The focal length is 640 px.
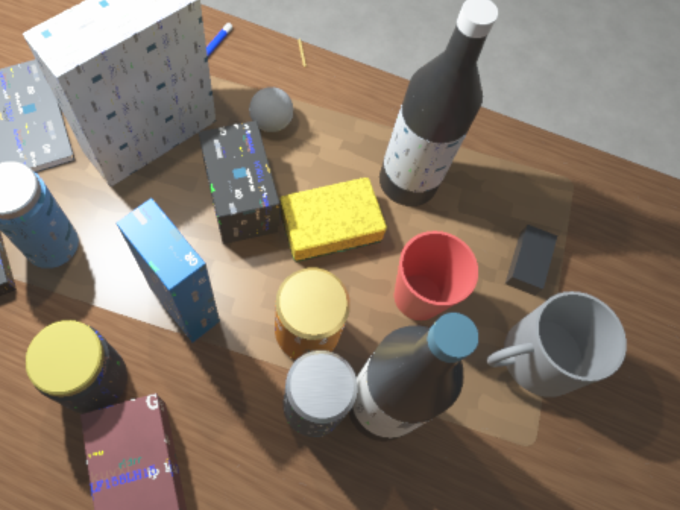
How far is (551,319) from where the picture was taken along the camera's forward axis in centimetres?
75.6

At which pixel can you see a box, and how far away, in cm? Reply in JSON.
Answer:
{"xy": [132, 471], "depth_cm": 59.7}

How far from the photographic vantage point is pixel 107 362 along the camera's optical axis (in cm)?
59.9

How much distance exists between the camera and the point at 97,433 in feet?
1.986

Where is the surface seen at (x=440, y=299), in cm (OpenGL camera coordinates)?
(11.7, -5.2, -75.6)

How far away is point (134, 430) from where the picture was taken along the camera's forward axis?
61.0 centimetres

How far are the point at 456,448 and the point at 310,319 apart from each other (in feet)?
0.734

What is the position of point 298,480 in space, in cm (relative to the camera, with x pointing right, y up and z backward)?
(-4.4, -23.4, -67.1)

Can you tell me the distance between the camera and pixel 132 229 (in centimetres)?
55.6

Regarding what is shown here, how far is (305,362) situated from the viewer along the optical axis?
59.4cm

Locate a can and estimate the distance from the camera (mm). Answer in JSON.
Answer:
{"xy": [319, 393], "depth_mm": 584}

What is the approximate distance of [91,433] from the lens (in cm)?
60.5

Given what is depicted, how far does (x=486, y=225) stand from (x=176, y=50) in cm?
42.4

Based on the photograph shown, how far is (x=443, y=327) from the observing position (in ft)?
1.417

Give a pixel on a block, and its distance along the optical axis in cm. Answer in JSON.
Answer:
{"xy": [532, 260], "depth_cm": 76.5}
